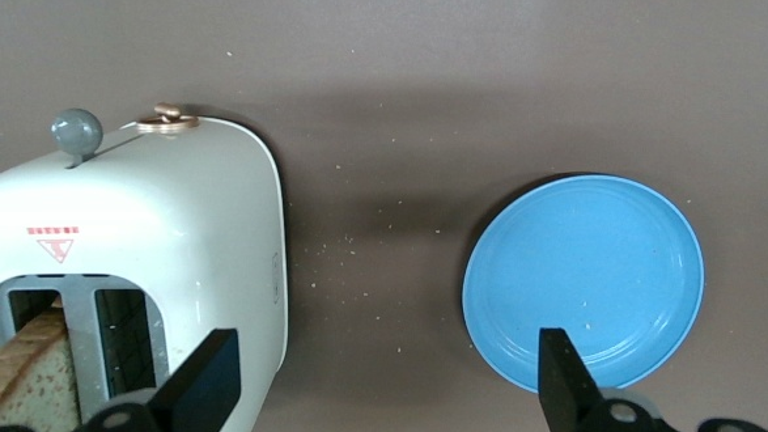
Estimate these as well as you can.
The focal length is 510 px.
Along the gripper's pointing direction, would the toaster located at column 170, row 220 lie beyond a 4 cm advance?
Yes.
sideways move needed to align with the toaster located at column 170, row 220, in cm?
Left 11.6 cm.
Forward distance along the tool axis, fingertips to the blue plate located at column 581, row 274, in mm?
259 mm.
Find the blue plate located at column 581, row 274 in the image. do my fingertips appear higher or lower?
Lower.
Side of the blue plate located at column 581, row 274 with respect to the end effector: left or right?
Right.
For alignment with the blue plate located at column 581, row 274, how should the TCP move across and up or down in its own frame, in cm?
Right 14.4 cm, down 6.9 cm.
